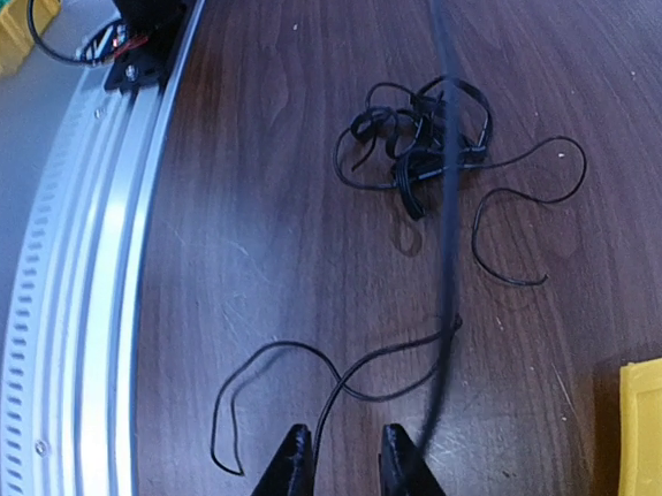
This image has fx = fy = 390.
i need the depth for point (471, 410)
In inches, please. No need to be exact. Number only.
7
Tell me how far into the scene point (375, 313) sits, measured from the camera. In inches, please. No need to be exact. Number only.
8
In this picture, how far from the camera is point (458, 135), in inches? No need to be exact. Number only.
10
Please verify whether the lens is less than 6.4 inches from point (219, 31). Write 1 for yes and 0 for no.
0
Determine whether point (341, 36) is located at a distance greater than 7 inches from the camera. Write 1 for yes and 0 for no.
1
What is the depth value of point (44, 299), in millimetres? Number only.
233
